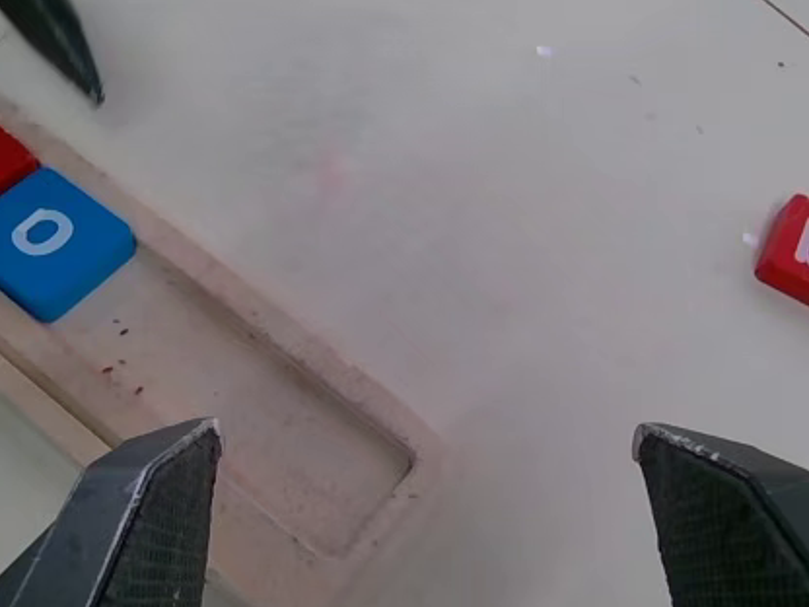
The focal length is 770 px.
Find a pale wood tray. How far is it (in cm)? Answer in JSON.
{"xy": [331, 464], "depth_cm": 17.3}
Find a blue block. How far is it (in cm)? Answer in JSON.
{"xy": [47, 244], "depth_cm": 18.6}
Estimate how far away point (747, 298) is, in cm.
20.8
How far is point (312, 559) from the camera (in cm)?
16.3
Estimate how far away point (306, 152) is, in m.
0.213
